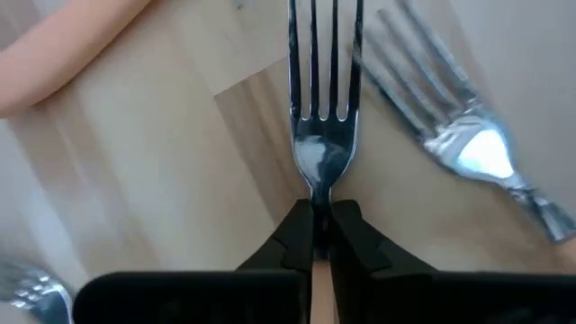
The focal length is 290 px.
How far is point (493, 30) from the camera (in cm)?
9.2
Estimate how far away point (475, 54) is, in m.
0.09
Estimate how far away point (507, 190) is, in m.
0.10
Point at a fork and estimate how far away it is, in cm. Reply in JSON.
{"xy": [459, 130], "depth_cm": 9.1}
